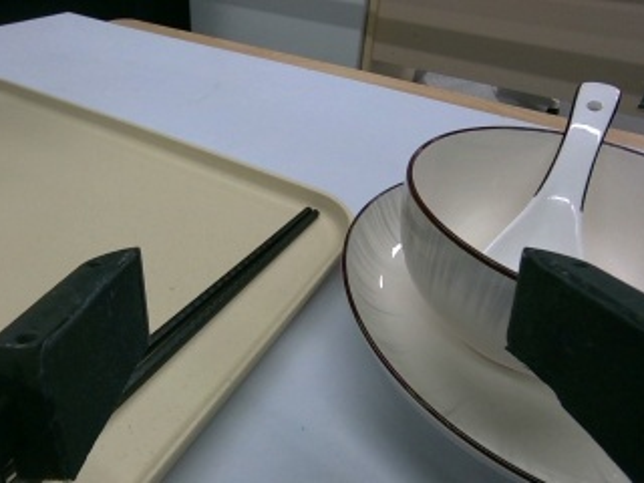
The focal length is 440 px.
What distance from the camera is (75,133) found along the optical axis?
31.2 cm

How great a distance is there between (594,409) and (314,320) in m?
0.128

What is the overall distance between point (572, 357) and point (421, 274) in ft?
0.237

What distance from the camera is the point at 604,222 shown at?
18.9 centimetres

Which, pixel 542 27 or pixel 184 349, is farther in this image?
pixel 542 27

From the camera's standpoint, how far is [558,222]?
185 millimetres

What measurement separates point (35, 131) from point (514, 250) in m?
0.330

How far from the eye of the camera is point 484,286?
0.425 feet

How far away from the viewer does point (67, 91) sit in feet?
1.243

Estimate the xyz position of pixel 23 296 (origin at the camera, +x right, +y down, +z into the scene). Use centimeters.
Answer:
(-13.5, 2.5, 18.7)

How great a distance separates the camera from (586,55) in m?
1.167

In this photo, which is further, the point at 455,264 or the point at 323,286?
the point at 323,286

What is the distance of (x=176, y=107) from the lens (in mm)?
366

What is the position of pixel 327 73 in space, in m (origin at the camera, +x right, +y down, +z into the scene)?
(0.005, -0.175, 0.457)

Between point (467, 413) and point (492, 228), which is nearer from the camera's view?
point (467, 413)

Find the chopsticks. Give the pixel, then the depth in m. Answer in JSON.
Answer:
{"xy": [234, 274], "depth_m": 0.204}

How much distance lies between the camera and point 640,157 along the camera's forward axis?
0.185 meters

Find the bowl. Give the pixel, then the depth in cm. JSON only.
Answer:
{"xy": [469, 264], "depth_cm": 13.0}

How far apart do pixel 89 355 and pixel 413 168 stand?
0.133 meters
